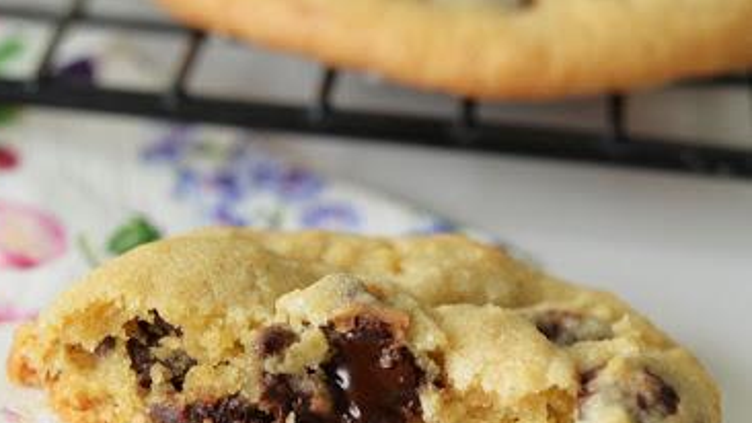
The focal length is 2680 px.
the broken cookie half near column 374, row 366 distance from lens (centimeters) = 28.1
